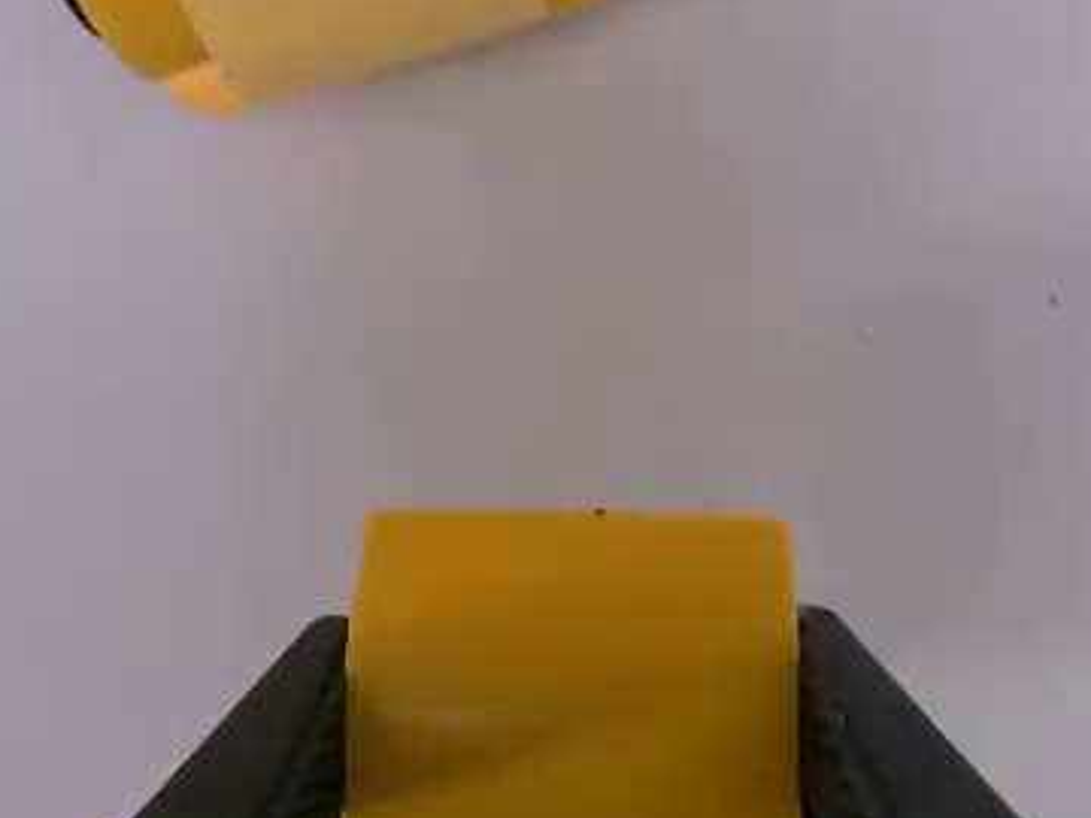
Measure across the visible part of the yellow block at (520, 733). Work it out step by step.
True size ~ 3.1 cm
Opposite edges: (346, 733), (795, 733)
Apparent size = 795 - 346 = 449 px
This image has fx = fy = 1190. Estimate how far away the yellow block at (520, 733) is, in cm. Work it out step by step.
Depth = focal length * true size / apparent size = 1190 * 3.1 / 449 = 8.2 cm
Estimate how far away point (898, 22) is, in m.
0.149
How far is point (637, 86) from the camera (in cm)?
14.9
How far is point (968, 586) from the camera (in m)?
0.169
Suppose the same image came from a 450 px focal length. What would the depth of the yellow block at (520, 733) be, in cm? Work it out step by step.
Depth = focal length * true size / apparent size = 450 * 3.1 / 449 = 3.1 cm
